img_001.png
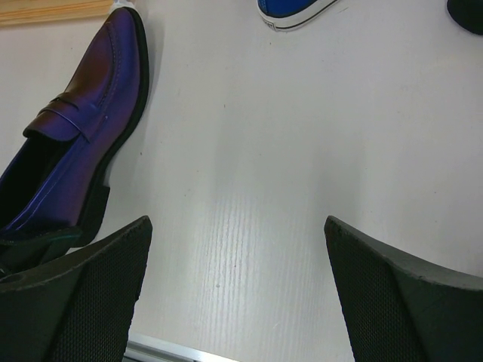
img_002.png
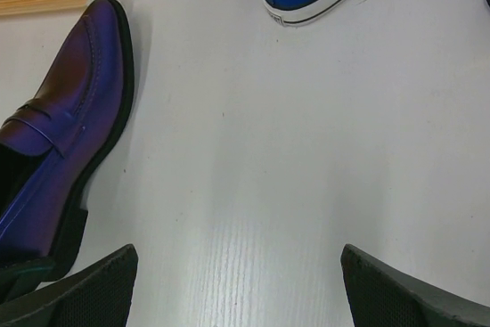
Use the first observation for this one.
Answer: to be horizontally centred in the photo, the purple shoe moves right.
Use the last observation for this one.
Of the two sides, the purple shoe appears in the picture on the left.
